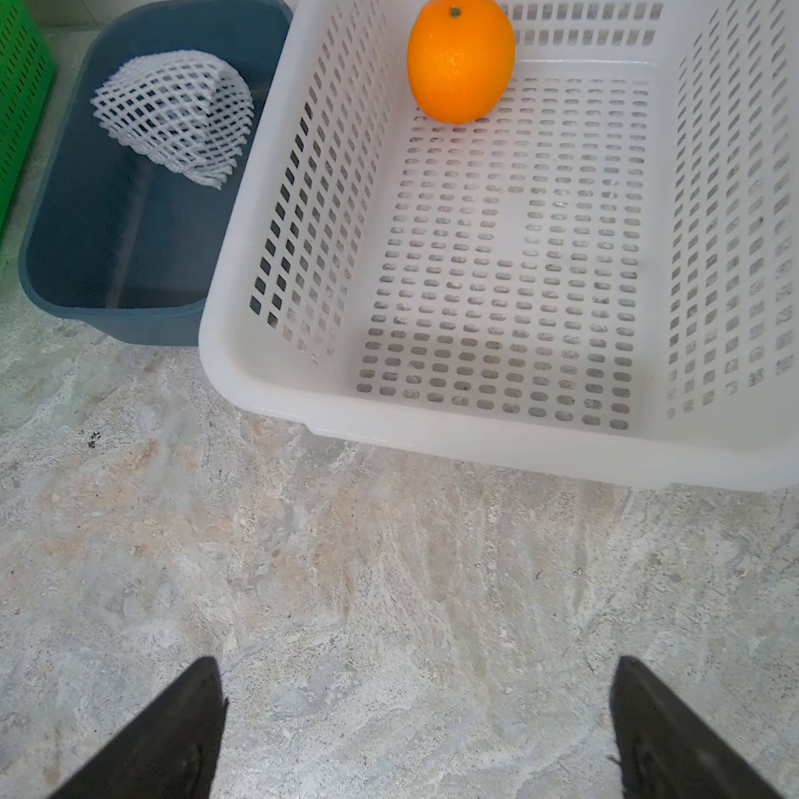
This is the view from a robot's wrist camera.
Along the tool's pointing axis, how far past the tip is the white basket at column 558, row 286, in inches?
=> 10 inches in the pointing direction.
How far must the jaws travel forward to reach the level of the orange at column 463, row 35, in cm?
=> Close to 31 centimeters.
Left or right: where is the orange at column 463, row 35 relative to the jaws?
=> From what I can see, right.
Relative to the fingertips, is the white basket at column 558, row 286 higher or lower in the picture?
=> In the picture, the white basket at column 558, row 286 appears higher than the fingertips.
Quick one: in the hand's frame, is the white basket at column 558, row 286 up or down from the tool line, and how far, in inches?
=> Go 1 inch up.
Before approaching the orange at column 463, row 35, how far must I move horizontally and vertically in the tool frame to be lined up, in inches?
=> Shift 1 inch to the right and 6 inches up.
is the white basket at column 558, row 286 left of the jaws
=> Nope.
